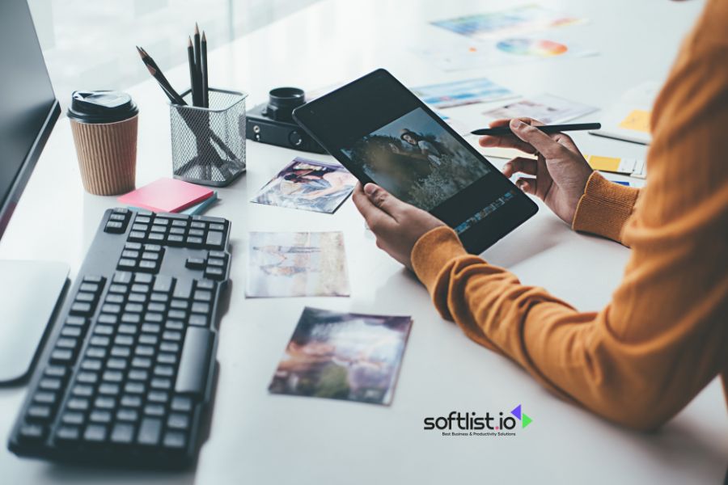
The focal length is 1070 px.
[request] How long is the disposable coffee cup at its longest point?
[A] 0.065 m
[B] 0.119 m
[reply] [B]
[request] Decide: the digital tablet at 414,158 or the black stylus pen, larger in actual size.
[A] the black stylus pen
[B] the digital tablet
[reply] [B]
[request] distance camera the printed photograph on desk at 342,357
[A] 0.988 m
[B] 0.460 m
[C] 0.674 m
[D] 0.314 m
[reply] [A]
